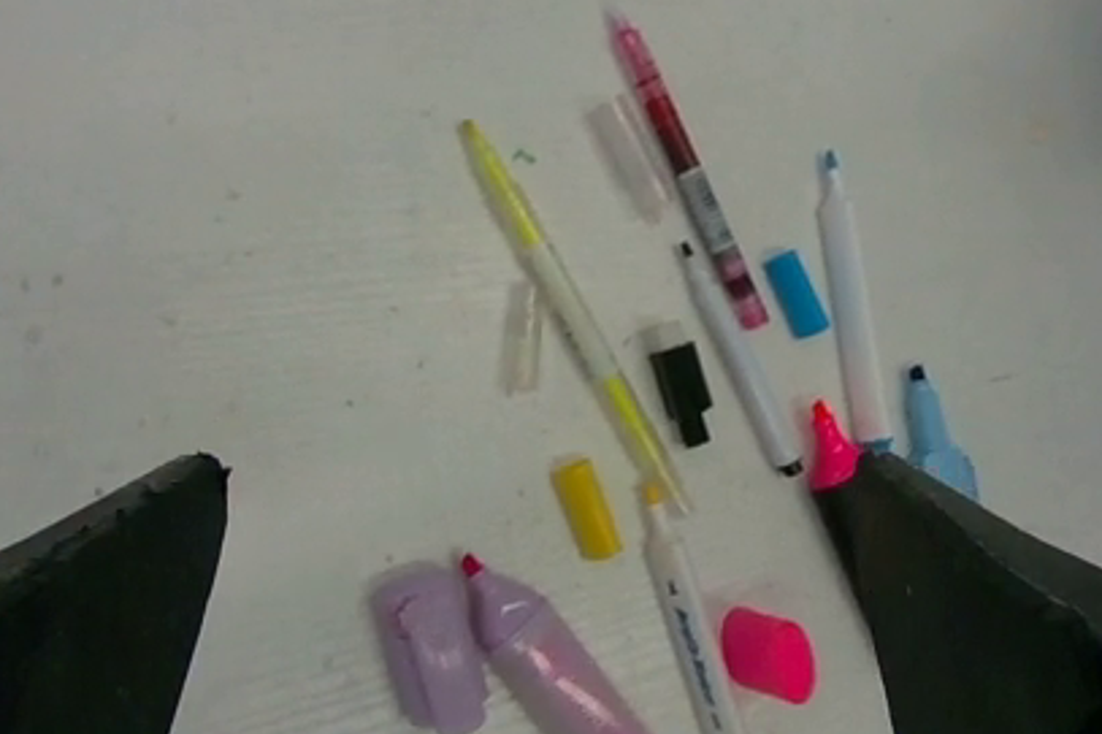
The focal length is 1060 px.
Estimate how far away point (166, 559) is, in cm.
12.5
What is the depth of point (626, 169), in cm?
35.7
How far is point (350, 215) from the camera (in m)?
0.318
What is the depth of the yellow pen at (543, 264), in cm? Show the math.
True size ~ 14.0 cm
Endpoints: (465, 124), (677, 505)
Size in the image = sqrt((677 - 465)**2 + (505 - 124)**2) = 436 px
Depth = focal length * true size / size in the image = 1060 * 14.0 / 436 = 34.0 cm
